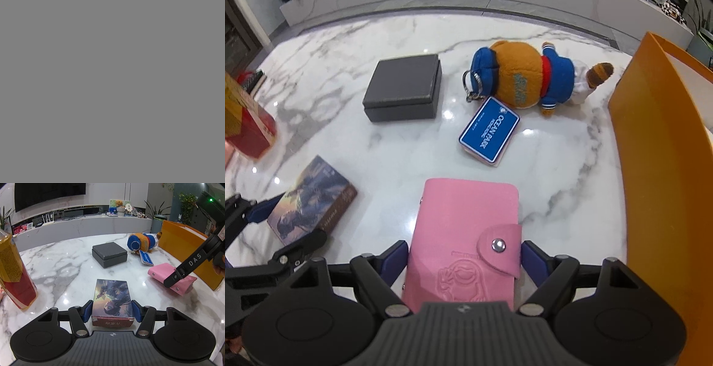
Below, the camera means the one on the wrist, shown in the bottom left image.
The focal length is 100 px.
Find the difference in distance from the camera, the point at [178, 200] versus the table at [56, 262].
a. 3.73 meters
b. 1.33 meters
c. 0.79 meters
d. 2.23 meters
b. 1.33 meters
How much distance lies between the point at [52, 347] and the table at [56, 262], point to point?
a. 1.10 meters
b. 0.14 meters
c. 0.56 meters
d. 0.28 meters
d. 0.28 meters
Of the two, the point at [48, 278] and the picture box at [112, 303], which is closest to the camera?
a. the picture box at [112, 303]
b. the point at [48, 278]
a. the picture box at [112, 303]
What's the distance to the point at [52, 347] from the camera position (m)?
0.04 meters
